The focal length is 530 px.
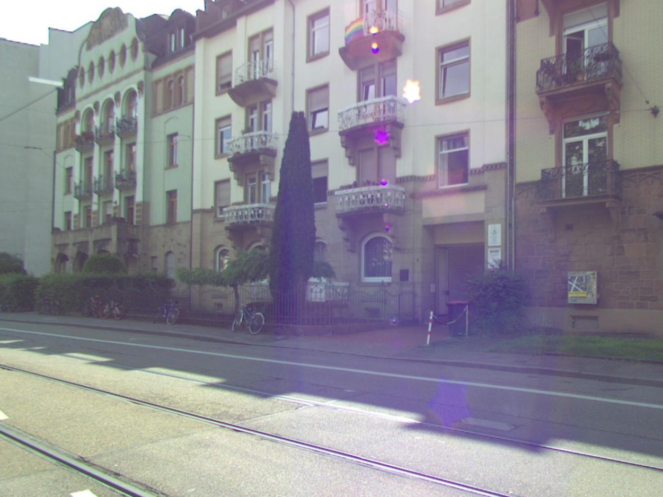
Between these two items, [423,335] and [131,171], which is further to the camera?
[131,171]

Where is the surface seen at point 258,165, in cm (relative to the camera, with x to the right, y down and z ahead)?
(-364, -410, 2775)

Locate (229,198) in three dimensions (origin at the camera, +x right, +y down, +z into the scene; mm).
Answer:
(-5545, -2664, 30015)

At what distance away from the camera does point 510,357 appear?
1167 cm

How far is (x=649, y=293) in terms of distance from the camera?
1508 centimetres

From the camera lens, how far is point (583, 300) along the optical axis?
16.1m

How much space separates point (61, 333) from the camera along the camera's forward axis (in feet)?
63.8

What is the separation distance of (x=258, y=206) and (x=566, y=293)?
14.8 meters

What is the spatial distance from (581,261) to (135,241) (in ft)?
90.0

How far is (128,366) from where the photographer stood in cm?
1057

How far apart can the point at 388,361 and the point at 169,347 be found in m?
6.43

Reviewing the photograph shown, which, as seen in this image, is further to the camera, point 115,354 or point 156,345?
point 156,345

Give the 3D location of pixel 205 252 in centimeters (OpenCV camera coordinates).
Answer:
(-710, 26, 3109)

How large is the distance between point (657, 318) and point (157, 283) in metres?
24.3

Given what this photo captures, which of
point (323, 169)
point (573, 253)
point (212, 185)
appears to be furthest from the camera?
point (212, 185)

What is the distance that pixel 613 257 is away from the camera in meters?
15.9

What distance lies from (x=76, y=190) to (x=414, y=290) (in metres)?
30.0

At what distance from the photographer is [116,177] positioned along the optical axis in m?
36.6

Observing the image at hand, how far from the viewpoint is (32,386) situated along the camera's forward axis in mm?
8420

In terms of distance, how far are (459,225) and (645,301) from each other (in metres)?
7.33

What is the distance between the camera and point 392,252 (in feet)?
70.5

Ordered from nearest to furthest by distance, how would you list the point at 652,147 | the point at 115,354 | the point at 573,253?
1. the point at 115,354
2. the point at 652,147
3. the point at 573,253

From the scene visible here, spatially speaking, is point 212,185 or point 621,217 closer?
point 621,217
